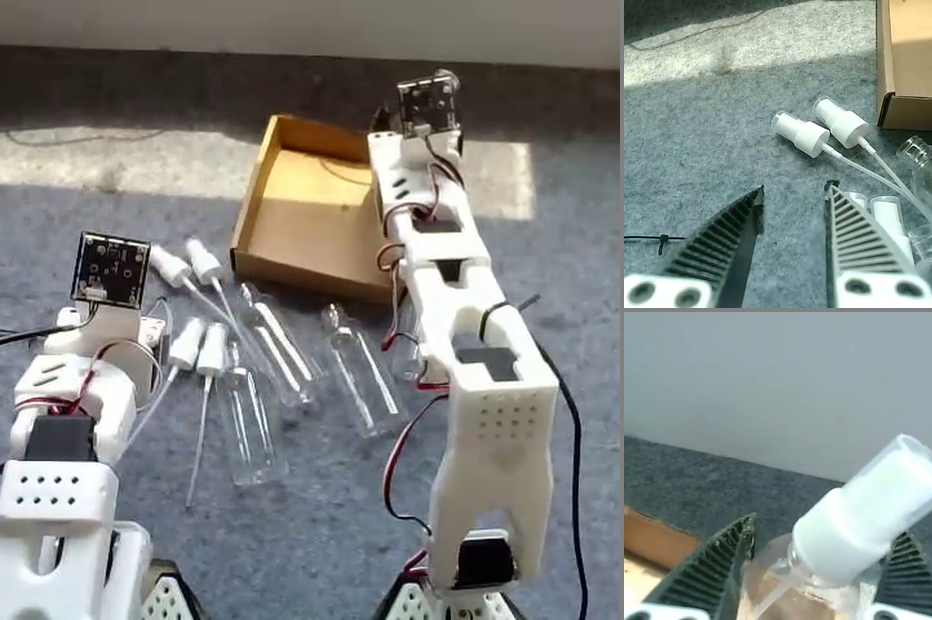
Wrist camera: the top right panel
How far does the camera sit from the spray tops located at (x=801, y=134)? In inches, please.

8.2

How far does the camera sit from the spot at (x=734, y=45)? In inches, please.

11.3

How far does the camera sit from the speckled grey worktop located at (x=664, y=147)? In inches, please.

9.8

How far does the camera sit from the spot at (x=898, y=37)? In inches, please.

9.9

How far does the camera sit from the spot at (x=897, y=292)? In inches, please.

2.9

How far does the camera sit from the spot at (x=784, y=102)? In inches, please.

9.7

